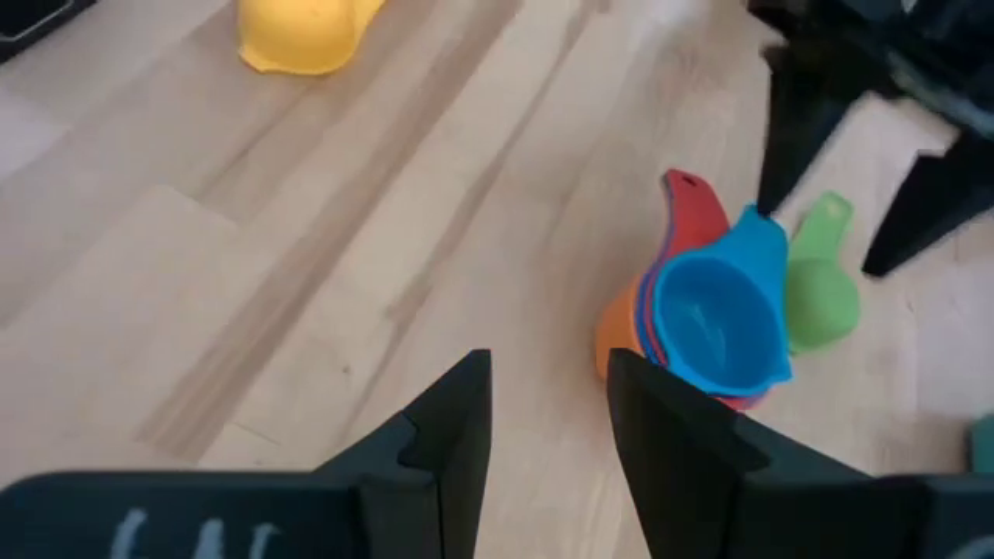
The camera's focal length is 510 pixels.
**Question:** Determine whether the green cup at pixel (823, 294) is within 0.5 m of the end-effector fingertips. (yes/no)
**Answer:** Yes

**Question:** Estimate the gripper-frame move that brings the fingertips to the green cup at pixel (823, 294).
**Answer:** Right by 0.190 m, then down by 0.060 m, then forward by 0.191 m

